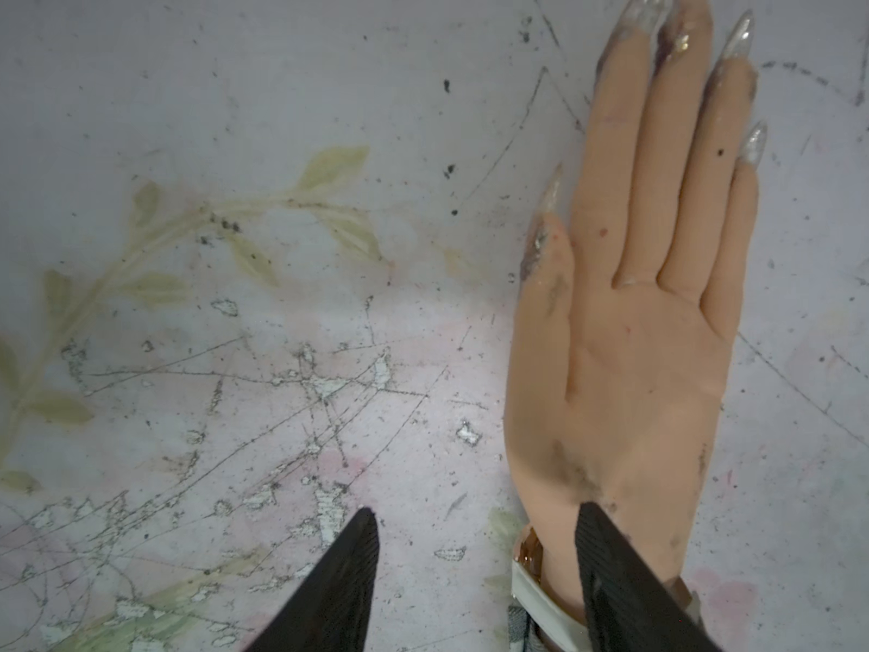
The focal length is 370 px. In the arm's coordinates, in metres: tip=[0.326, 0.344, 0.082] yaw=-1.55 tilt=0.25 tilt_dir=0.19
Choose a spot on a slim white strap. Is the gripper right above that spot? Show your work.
Slim white strap: at (563, 630)
Going straight down, the gripper lands at: (482, 411)
Gap right in the picture ≈ 0.030 m
Gap up in the picture ≈ -0.055 m
Picture right, in the arm's axes = (cos(yaw), sin(yaw)) = (cos(-1.55), sin(-1.55)) = (0.021, -1.000)
Picture up, in the arm's axes = (-sin(yaw), cos(yaw)) = (1.000, 0.021)
Move = gap right × picture right + gap up × picture up = 0.030 × (0.021, -1.000) + (-0.055) × (1.000, 0.021) = (-0.054, -0.031) m
Target = tip + move = (0.326, 0.344) + (-0.054, -0.031) = (0.272, 0.313) m
Length of the move = √((-0.054)² + (-0.031)²) = 0.062 m
Lined up (within 0.02 m)? 0.062 ≥ 0.02, so no
